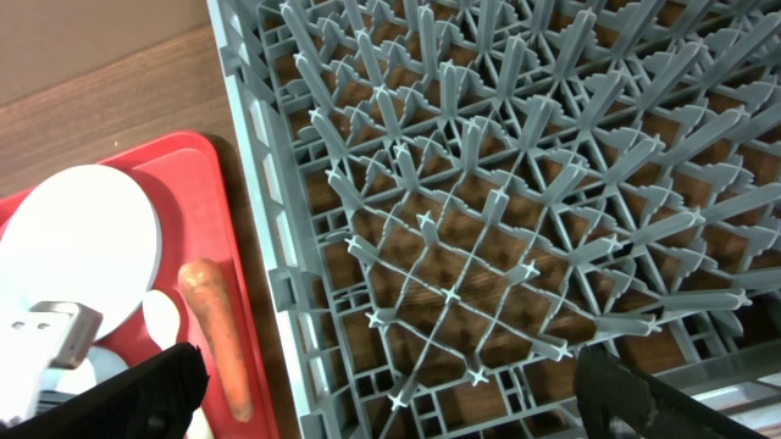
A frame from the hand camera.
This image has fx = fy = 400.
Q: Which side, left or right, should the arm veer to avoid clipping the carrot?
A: Right
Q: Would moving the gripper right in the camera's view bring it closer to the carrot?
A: No
